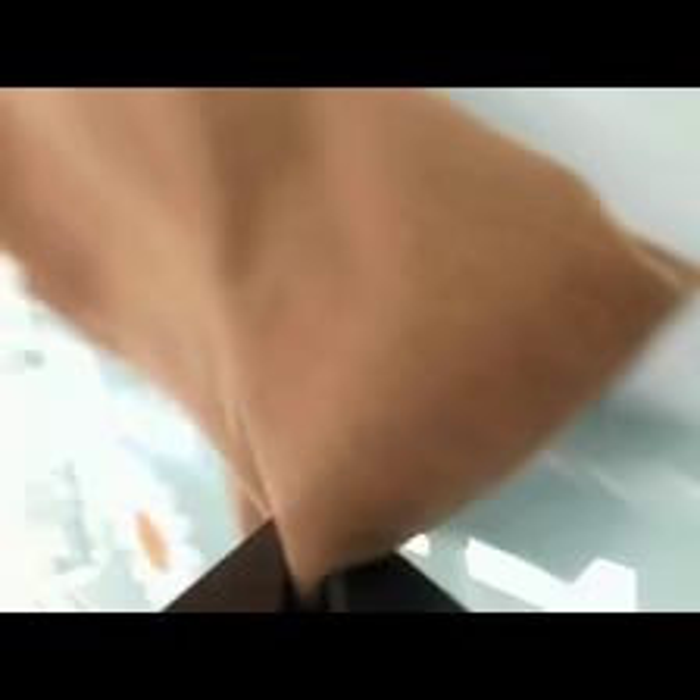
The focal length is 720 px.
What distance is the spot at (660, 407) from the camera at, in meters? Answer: ~0.155 m
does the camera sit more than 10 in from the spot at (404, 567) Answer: No
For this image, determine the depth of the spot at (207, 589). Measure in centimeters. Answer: ~14.0 cm
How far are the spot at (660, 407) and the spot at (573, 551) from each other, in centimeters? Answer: ~5.0 cm
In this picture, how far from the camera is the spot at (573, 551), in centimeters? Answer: ~18.7 cm
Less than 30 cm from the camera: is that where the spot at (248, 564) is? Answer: Yes
